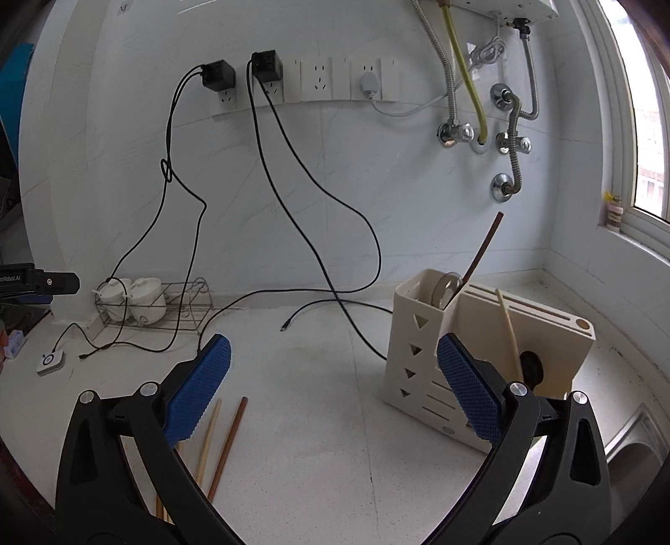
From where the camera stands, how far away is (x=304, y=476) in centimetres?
20.8

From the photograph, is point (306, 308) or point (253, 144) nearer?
point (253, 144)

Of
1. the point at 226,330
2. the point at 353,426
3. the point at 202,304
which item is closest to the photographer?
the point at 353,426

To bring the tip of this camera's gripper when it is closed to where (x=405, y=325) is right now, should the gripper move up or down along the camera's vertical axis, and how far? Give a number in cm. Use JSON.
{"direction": "down", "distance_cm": 2.3}

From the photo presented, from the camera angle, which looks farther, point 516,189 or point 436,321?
point 516,189

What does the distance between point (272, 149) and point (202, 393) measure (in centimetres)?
43.3

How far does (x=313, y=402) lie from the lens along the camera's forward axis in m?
0.31

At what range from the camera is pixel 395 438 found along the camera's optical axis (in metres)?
0.25

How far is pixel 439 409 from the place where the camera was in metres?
0.23

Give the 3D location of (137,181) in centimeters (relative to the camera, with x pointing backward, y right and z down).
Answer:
(-42.2, -43.1, -18.3)

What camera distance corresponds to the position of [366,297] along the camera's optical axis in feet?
1.77

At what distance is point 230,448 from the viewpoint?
23.4cm

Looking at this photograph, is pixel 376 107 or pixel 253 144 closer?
pixel 376 107

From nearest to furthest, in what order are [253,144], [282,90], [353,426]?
[353,426]
[282,90]
[253,144]

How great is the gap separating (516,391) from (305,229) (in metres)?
0.46

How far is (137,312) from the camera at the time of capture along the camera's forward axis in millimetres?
423

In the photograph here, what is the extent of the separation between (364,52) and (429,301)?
1.428ft

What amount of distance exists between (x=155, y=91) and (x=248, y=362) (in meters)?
0.57

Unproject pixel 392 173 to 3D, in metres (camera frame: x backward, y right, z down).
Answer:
(-0.449, 0.110, -0.169)

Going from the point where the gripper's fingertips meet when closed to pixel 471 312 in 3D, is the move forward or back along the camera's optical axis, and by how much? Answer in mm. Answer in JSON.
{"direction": "forward", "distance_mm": 98}

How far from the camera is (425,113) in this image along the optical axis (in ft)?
1.31

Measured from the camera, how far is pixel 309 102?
1.278 ft

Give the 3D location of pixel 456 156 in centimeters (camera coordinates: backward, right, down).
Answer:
(-43.4, 24.4, -21.3)

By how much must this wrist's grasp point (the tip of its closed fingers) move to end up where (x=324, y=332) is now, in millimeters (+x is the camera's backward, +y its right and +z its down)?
(-328, -16, 86)

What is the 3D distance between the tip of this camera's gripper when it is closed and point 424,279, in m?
0.19

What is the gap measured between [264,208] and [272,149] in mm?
111

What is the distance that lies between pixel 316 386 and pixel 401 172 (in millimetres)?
393
